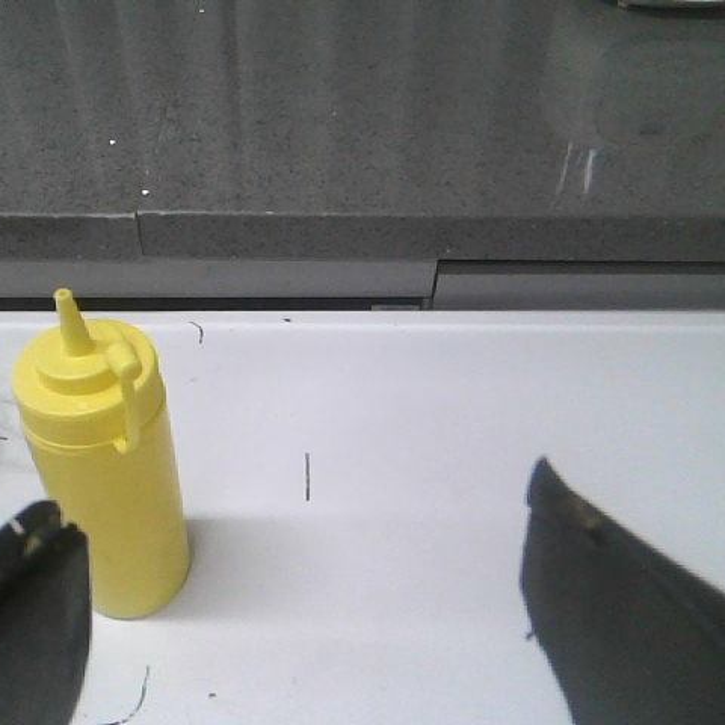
Q1. How far are the fingers' ends from the bottle at pixel (x=89, y=391)?
A1. 7.8 in.

